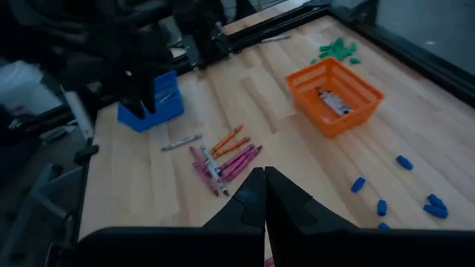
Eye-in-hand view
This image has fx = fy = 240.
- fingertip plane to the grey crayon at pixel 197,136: 38.7 centimeters.
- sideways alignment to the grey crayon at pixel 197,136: Left by 10.2 centimeters.
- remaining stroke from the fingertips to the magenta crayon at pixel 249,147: 32.6 centimeters.
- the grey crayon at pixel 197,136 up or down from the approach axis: Down.
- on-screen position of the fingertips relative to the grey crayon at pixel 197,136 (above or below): Below.
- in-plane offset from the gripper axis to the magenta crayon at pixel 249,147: Right by 0.8 centimeters, then down by 12.9 centimeters.
